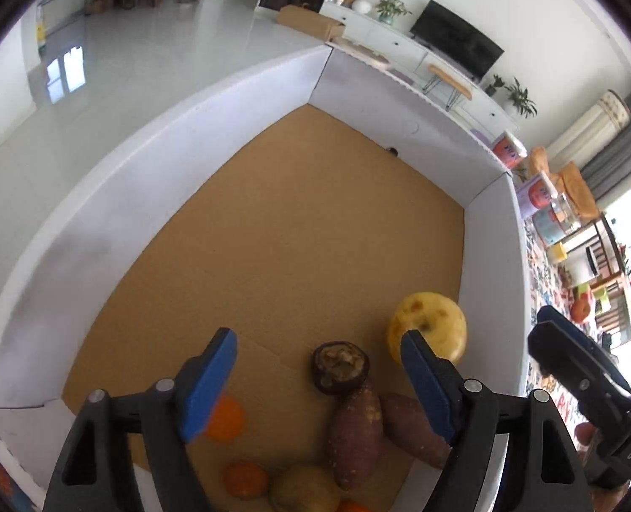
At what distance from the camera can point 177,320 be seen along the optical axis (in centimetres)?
16.6

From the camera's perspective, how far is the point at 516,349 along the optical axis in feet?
0.50

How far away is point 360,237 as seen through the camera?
25.4 cm

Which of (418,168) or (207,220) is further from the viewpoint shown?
(418,168)

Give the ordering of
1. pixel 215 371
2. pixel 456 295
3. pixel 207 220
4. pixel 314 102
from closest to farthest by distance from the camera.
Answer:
pixel 215 371
pixel 207 220
pixel 456 295
pixel 314 102

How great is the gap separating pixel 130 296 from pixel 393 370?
22.4 cm

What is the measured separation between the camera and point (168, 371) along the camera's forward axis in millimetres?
148

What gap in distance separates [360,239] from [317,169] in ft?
0.30

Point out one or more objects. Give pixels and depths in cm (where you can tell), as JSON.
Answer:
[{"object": "dark mangosteen", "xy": [340, 365], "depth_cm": 17.2}, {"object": "yellow apple", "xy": [425, 325], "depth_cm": 16.9}, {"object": "box floor", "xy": [311, 220], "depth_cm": 24.3}, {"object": "brownish pear", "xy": [305, 492]}, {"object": "white-walled box", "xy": [160, 186], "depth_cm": 15.1}]

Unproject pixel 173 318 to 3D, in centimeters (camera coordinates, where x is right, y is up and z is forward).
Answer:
(-10.3, -4.5, 16.5)

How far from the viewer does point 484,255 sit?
0.848 ft

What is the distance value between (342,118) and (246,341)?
1.024 ft

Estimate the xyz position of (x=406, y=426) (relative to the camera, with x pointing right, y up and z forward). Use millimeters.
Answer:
(68, -127, 155)

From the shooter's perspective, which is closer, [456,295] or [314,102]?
[456,295]

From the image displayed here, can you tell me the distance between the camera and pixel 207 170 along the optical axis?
210mm

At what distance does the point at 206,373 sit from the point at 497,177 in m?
0.39

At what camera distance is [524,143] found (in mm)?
1920

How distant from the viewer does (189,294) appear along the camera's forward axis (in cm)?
17.7
